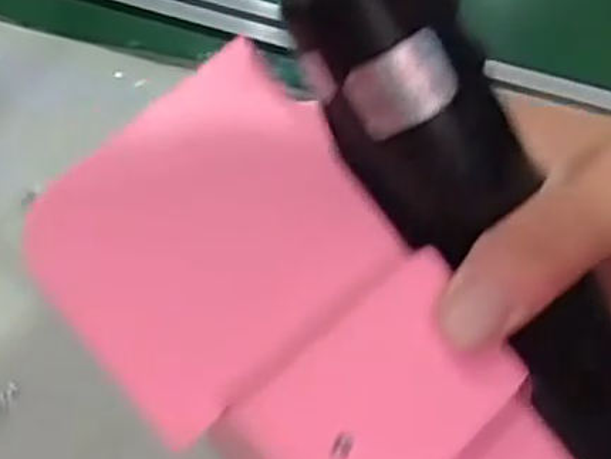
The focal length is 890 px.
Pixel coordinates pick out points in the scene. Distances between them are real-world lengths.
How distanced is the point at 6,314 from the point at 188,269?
0.230 meters

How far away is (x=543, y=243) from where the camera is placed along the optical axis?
7.95 inches

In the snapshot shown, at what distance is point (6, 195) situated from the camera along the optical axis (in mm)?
447

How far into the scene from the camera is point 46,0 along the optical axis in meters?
0.581

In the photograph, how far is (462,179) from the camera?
210mm

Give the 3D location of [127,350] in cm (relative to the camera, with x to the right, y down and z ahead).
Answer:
(-3.6, 2.5, 18.4)

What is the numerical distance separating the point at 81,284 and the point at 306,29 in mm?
73

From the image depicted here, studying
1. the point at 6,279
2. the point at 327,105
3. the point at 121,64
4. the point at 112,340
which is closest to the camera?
the point at 112,340

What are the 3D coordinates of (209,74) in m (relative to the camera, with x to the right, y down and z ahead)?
(-0.022, -0.036, 0.205)

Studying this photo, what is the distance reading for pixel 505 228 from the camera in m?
0.205

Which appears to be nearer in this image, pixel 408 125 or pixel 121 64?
pixel 408 125

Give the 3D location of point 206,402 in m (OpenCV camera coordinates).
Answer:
(-0.020, 0.036, 0.187)

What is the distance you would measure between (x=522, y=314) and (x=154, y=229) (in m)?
0.084

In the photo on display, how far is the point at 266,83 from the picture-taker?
207 millimetres

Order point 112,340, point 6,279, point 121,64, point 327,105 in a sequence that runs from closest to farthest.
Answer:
point 112,340 < point 327,105 < point 6,279 < point 121,64

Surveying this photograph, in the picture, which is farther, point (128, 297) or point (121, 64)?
point (121, 64)

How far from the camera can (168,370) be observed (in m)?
0.186

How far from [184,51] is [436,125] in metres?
0.370

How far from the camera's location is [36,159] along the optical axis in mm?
466

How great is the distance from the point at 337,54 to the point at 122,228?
0.060m

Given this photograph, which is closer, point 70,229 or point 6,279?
point 70,229

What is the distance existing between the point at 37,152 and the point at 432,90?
0.321 metres

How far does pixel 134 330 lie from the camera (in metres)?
0.185
